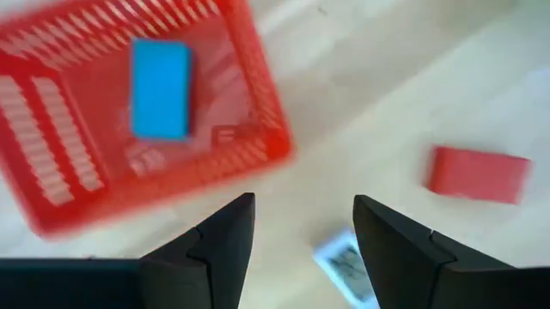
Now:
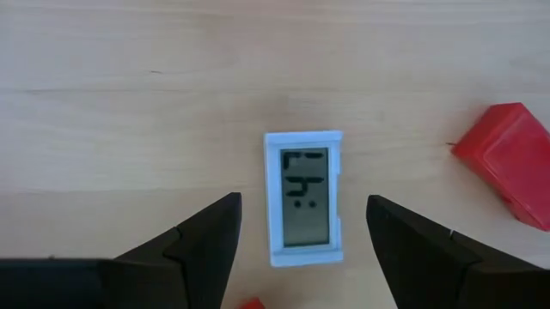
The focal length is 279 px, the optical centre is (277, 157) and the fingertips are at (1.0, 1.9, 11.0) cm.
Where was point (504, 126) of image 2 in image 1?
[451, 158]
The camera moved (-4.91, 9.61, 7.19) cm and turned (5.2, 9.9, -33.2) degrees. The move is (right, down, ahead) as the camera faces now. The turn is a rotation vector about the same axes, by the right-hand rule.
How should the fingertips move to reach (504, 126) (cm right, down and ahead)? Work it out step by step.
In image 1: (451, 158)
Lens distortion: small
Corrected for the turn = (451, 158) rotated by (-5.2, -9.9, 33.2) degrees = (362, 257)
Shift in x = 362 - 504 = -142 px
Pixels from centre = 362 - 277 = 85 px
Depth = (focal length * move right - pixels from centre * move ahead) / shift = (279 * (-4.91) - 85 * 7.19) / (-142) = (-1369.89 - 611.15) / (-142) = -1981.04 / (-142) = 14.0 cm
Right of the camera = (x - centre x) * depth / focal length = (504 - 277) * 14.0 / 279 = 11.4 cm
Down from the camera = (y - centre y) * depth / focal length = (126 - 157) * 14.0 / 279 = -1.6 cm
Offset = (right, down, depth) - fingertips = (11.4, -1.6, 14.0) - (1.0, 1.9, 11.0) = (10.4, -3.5, 3.0) cm
Between the fingers? no
